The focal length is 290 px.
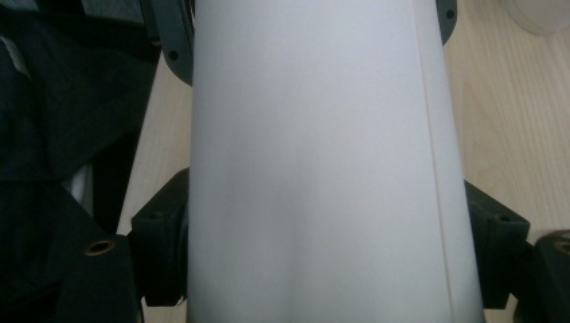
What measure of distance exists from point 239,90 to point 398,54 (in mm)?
35

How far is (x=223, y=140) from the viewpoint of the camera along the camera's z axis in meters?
0.063

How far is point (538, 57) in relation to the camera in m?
0.275

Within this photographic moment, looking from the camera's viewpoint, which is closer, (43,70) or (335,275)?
(335,275)

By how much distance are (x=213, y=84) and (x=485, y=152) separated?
0.241 meters

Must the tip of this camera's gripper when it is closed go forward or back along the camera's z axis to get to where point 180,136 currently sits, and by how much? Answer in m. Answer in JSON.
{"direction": "forward", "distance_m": 0.074}

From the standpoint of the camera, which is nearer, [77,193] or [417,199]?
[417,199]

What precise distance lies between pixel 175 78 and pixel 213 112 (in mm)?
150

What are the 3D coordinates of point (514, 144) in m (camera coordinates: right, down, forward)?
(0.190, -0.015, 0.238)

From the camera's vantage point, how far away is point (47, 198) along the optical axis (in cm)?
23.6

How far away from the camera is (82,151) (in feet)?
0.829

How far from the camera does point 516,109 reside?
250mm

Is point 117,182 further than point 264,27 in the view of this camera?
Yes

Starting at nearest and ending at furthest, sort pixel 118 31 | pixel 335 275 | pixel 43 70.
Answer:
pixel 335 275, pixel 43 70, pixel 118 31

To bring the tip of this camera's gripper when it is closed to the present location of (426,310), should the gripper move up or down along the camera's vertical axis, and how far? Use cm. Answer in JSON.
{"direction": "down", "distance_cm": 1.9}

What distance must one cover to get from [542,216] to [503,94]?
104 mm

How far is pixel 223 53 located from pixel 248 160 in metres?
0.026

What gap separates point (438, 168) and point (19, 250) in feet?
0.944

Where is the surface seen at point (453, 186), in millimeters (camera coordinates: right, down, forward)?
(37, 5, 62)

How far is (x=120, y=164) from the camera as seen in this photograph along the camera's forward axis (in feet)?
0.877

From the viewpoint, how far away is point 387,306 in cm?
5.3

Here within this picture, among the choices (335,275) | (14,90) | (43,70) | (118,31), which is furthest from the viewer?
(118,31)

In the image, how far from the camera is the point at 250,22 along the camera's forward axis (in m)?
0.064

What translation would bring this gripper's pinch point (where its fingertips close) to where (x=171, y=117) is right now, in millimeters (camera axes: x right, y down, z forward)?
(-82, -37, 76)

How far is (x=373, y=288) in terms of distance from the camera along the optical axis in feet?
0.174

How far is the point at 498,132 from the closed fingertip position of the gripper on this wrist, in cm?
21.3

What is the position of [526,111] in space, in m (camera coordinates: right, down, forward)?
(0.211, -0.045, 0.252)
